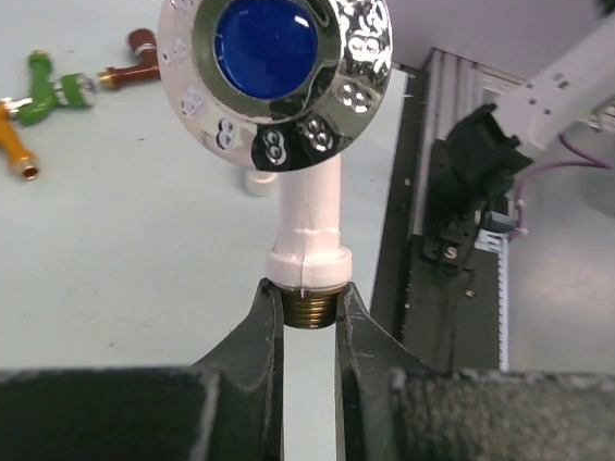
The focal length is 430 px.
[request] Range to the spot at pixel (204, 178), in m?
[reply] 0.525
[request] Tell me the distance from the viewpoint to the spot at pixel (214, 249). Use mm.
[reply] 483
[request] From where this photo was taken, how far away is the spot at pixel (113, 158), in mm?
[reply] 516
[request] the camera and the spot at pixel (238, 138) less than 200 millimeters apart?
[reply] yes
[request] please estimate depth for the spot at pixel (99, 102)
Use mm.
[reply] 551
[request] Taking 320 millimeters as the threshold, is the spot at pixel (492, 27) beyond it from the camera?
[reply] yes
